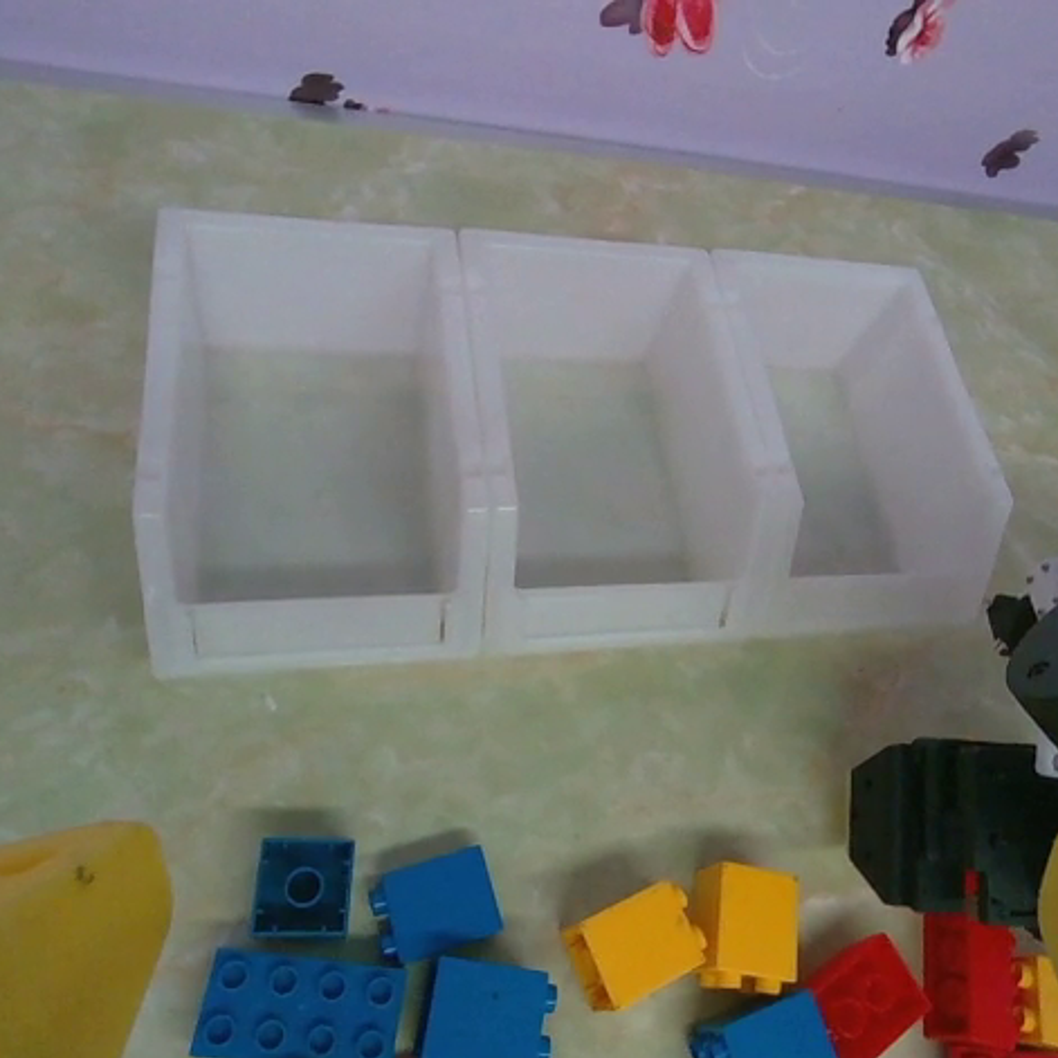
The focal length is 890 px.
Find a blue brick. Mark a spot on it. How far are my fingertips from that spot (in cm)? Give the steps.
Where the fingertips would meet: at (603, 814), depth ≈ 9.5 cm
Blue brick: at (275, 1009), depth ≈ 28.9 cm
Forward = object depth − fingertip depth = 28.9 − 9.5 = 19.4 cm
Right of the fingertips ≈ -10.6 cm
Down from the fingertips ≈ 12.6 cm
Straight-line distance = √(forward² + right² + down²) = √(19.4² + (-10.6)² + 12.6²) = 25.4 cm
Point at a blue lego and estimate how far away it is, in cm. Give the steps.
Location: (486, 1011)
Edge pixels: (428, 1009), (542, 1025)
Size in pixels = √((542 − 428)² + (1025 − 1009)²) = 115 px
Real size ≈ 3.9 cm
Distance from the camera = focal length × real size ÷ size in pixels = 890 × 3.9 ÷ 115 = 30.2 cm
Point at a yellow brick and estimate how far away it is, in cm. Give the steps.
Location: (634, 944)
Edge pixels: (615, 906), (658, 988)
Size in pixels = √((658 − 615)² + (988 − 906)²) = 93 px
Real size ≈ 3.1 cm
Distance from the camera = focal length × real size ÷ size in pixels = 890 × 3.1 ÷ 93 = 29.7 cm
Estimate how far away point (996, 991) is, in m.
0.346
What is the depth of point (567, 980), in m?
0.334
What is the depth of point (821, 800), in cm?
39.6
